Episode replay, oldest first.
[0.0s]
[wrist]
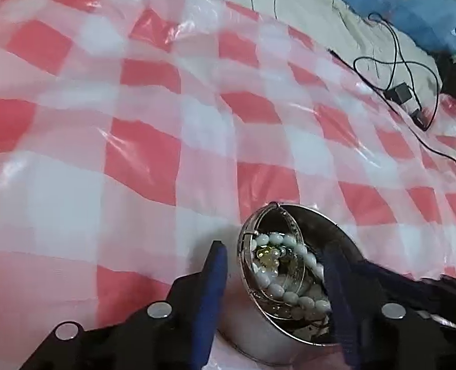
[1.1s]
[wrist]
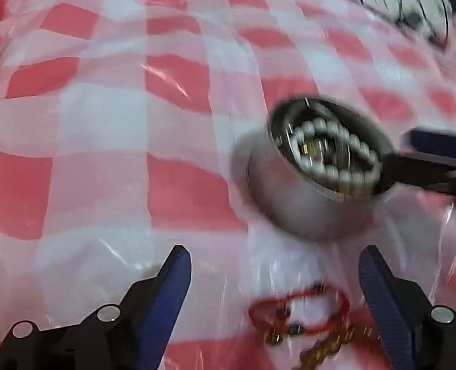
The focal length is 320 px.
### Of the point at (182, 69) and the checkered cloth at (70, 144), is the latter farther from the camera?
No.

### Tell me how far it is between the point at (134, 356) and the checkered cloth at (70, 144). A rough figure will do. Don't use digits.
Five inches.

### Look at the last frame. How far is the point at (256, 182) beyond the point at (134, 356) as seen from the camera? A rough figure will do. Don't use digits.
Five inches.

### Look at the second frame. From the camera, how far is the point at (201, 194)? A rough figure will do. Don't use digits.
Seven inches.

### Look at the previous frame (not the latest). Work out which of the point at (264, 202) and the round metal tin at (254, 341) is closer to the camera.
The round metal tin at (254, 341).

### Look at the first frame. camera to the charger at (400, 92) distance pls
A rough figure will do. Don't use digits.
Twenty-four inches.

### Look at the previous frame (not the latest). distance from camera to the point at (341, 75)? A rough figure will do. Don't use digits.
Nineteen inches.

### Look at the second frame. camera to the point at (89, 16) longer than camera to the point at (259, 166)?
Yes.

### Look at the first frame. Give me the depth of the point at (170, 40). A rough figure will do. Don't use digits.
Fourteen inches.

